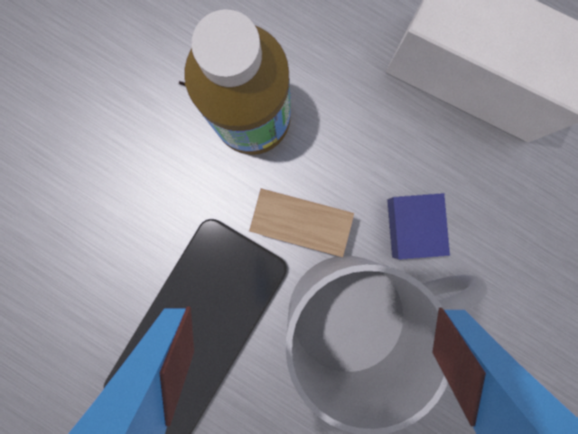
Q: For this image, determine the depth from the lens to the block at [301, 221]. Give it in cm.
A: 26.3 cm
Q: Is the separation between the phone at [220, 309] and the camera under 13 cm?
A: No
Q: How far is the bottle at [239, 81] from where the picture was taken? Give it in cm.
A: 19.3 cm
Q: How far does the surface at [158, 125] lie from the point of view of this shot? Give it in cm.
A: 30.0 cm
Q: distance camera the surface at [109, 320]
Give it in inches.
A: 11.6 in
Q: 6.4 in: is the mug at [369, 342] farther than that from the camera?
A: Yes
